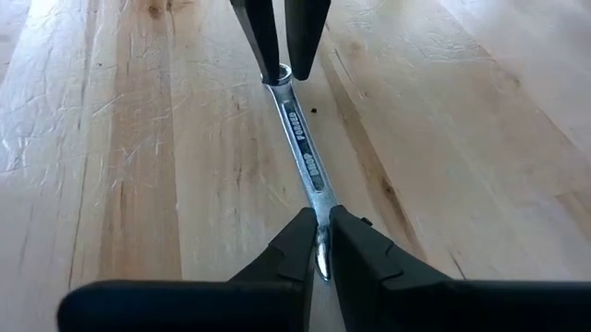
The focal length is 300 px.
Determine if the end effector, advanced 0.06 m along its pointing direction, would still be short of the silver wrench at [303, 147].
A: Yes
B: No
B
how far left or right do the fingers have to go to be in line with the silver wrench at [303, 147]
Left: 0.008 m.
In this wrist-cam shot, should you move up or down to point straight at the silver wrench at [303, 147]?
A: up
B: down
A
